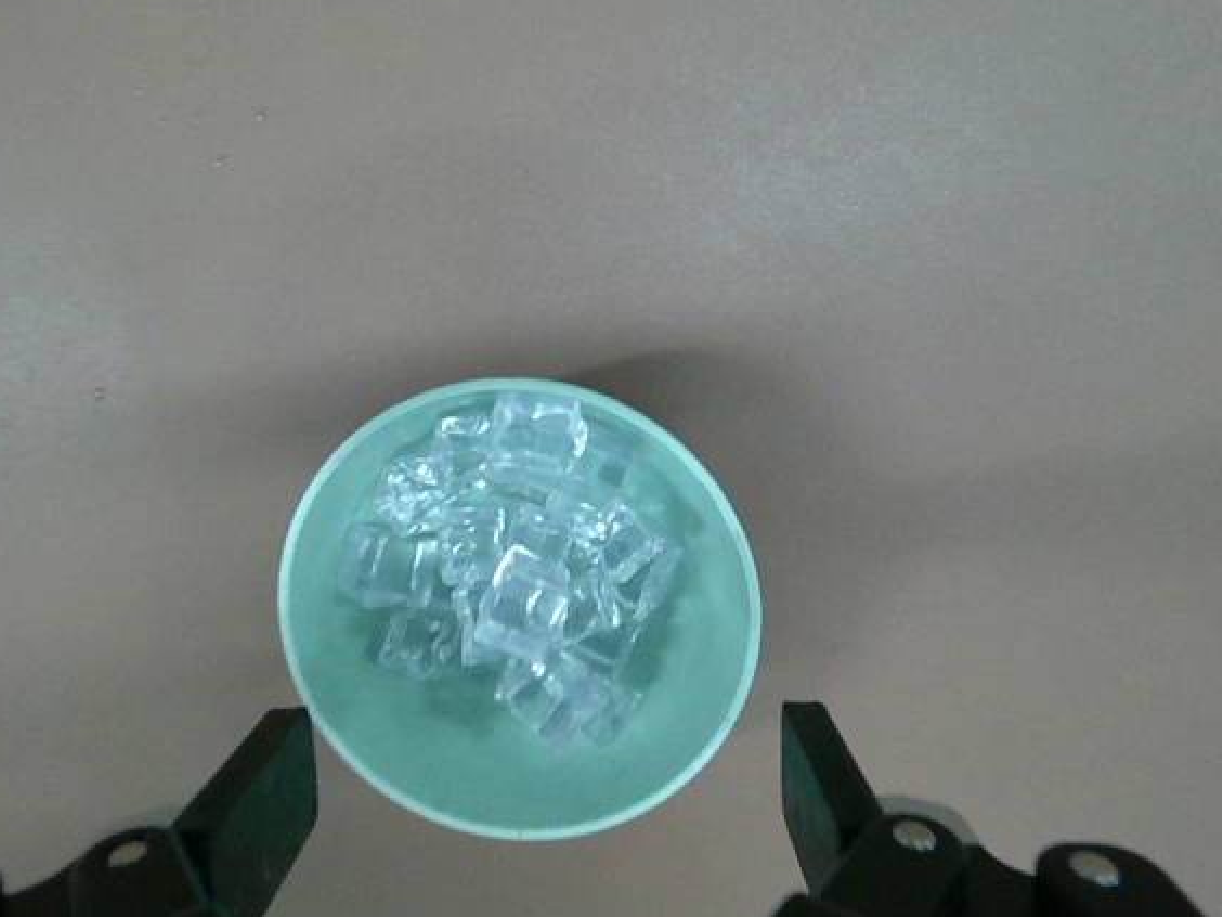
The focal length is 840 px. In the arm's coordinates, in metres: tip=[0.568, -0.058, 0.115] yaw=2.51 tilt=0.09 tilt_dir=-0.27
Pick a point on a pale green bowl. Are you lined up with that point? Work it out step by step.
Pale green bowl: pixel (436, 746)
Where the gripper would land: (590, 573)
Gap right in the picture ≈ -0.048 m
Gap up in the picture ≈ -0.056 m
Picture right, in the arm's axes = (cos(yaw), sin(yaw)) = (cos(2.51), sin(2.51)) = (-0.807, 0.590)
Picture up, in the arm's axes = (-sin(yaw), cos(yaw)) = (-0.590, -0.807)
Move = gap right × picture right + gap up × picture up = -0.048 × (-0.807, 0.590) + (-0.056) × (-0.590, -0.807) = (0.072, 0.017) m
New position = tip + move = (0.568, -0.058) + (0.072, 0.017) = (0.640, -0.041) m
Distance to move = √(0.072² + 0.017²) = 0.074 m
Lined up (within 0.02 m)? 0.074 ≥ 0.02, so no
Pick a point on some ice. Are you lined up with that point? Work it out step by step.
Ice: pixel (523, 605)
Where the gripper would land: (590, 573)
Gap right in the picture ≈ -0.021 m
Gap up in the picture ≈ -0.012 m
Picture right, in the arm's axes = (cos(yaw), sin(yaw)) = (cos(2.51), sin(2.51)) = (-0.807, 0.590)
Picture up, in the arm's axes = (-sin(yaw), cos(yaw)) = (-0.590, -0.807)
Move = gap right × picture right + gap up × picture up = -0.021 × (-0.807, 0.590) + (-0.012) × (-0.590, -0.807) = (0.024, -0.003) m
New position = tip + move = (0.568, -0.058) + (0.024, -0.003) = (0.592, -0.061) m
Distance to move = √(0.024² + (-0.003)²) = 0.024 m
Lined up (within 0.02 m)? 0.024 ≥ 0.02, so no
